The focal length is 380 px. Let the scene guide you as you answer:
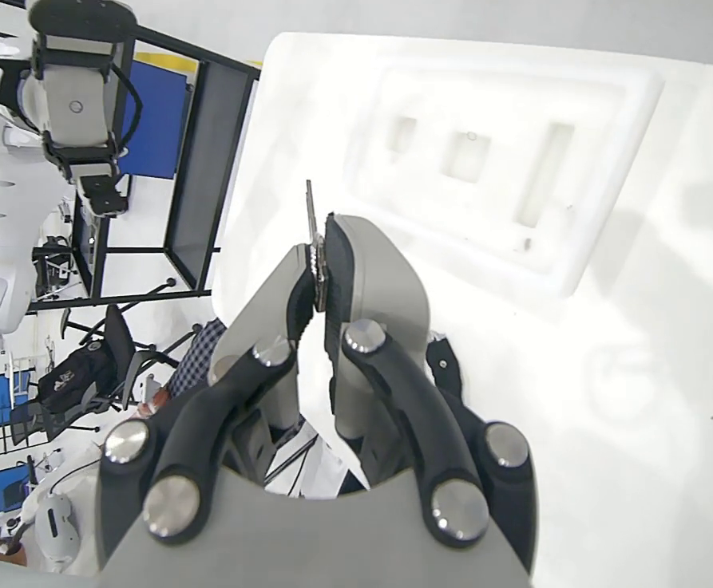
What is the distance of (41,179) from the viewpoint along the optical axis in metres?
0.38

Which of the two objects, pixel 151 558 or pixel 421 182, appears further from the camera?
pixel 421 182

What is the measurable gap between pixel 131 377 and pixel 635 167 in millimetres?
1373

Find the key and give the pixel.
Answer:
(310, 213)

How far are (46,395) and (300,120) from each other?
241.1 centimetres

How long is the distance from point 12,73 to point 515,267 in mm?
473

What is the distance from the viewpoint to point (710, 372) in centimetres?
31.6

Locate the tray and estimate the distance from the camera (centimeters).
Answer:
(616,157), 31.5 centimeters

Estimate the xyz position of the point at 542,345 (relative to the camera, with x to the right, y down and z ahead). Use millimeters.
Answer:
(187, 53, 404)

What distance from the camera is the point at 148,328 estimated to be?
2695 mm

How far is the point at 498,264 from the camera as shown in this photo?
1.275ft

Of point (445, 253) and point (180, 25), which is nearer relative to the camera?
point (445, 253)

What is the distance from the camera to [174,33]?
6.992 feet

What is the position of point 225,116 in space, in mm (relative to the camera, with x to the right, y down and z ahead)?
(-446, -587, 1168)

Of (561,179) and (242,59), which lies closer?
(561,179)

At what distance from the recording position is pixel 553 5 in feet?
2.97

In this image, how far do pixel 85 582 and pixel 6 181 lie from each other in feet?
1.47

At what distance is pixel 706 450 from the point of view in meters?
0.32

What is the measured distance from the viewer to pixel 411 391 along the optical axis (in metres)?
0.07
